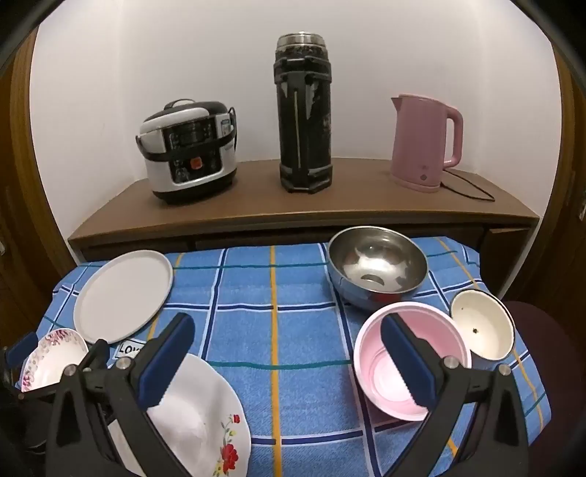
what is distance of point (241,227) to the camera
Approx. 377mm.

Depth-wise, point (234,218) or point (400,250): which comes first?
Point (400,250).

Verify: point (337,242) has smaller depth from the camera than point (422,88).
Yes.

Point (355,253) is how far from the camera?
Approx. 293mm.

What's the z-distance of point (129,307) from the camera?
Approx. 265mm.

